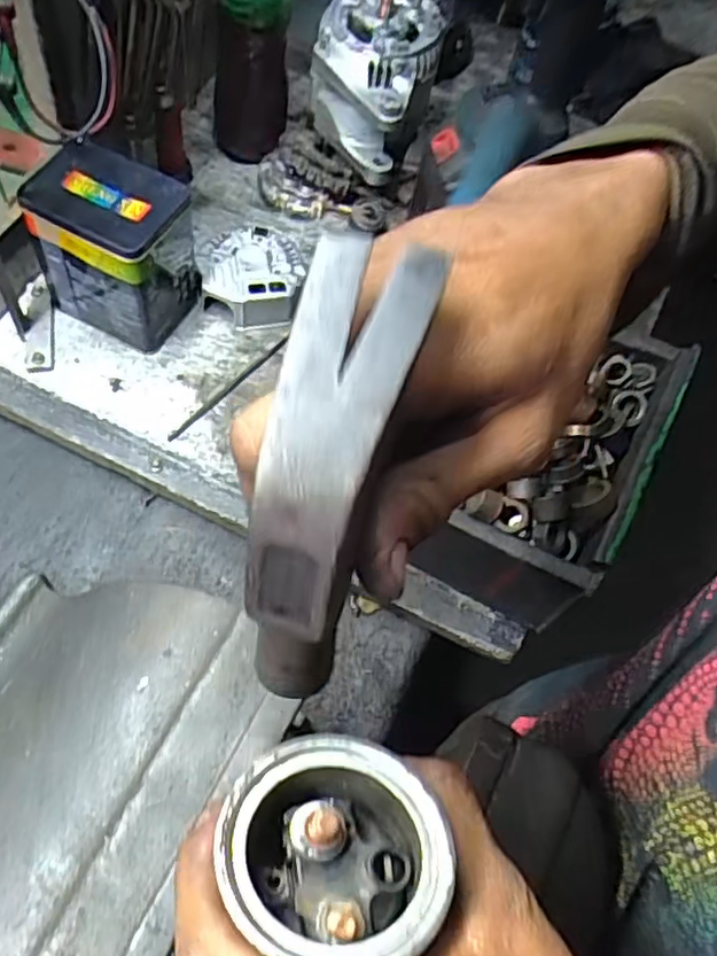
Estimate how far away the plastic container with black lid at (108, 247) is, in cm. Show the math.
Endpoints: (108, 147), (110, 336)
Actual size ≈ 17.4 cm
Apparent size = √((110 − 108)² + (336 − 147)²) = 189 px
Focal length ≈ 680 px
Depth = focal length × actual size / apparent size = 680 × 17.4 / 189 = 62.6 cm
